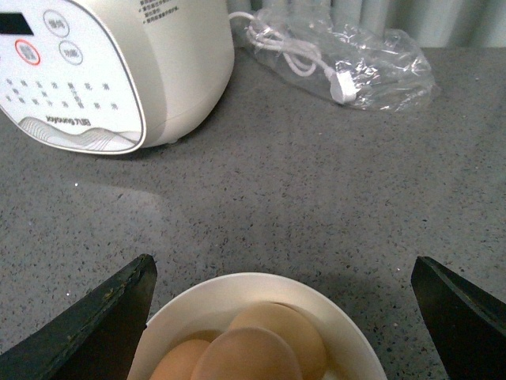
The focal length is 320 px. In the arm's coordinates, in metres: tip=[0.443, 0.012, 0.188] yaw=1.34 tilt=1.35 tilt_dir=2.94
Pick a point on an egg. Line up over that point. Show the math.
Egg: pixel (278, 318)
Going straight down, the gripper lands at: (286, 342)
Offset right in the picture: about -0.004 m
Offset up in the picture: about 0.011 m
Picture right, in the arm's axes = (cos(yaw), sin(yaw)) = (cos(1.34), sin(1.34)) = (0.229, 0.973)
Picture up, in the arm's axes = (-sin(yaw), cos(yaw)) = (-0.973, 0.229)
Move = offset right * picture right + offset up * picture up = -0.004 * (0.229, 0.973) + 0.011 * (-0.973, 0.229) = (-0.012, -0.001) m
Goal = tip + move = (0.443, 0.012) + (-0.012, -0.001) = (0.431, 0.011) m
Distance to move = sqrt((-0.012)^2 + (-0.001)^2) = 0.012 m
Already lined up (within 0.02 m)? 0.012 < 0.02, so yes
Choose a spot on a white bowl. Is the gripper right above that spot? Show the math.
White bowl: pixel (202, 310)
Going straight down, the gripper lands at: (286, 342)
Offset right in the picture: about -0.043 m
Offset up in the picture: about 0.020 m
Picture right, in the arm's axes = (cos(yaw), sin(yaw)) = (cos(1.34), sin(1.34)) = (0.229, 0.973)
Picture up, in the arm's axes = (-sin(yaw), cos(yaw)) = (-0.973, 0.229)
Move = offset right * picture right + offset up * picture up = -0.043 * (0.229, 0.973) + 0.020 * (-0.973, 0.229) = (-0.029, -0.037) m
Goal = tip + move = (0.443, 0.012) + (-0.029, -0.037) = (0.414, -0.025) m
Distance to move = sqrt((-0.029)^2 + (-0.037)^2) = 0.047 m
Lined up (within 0.02 m)? 0.047 >= 0.02, so no
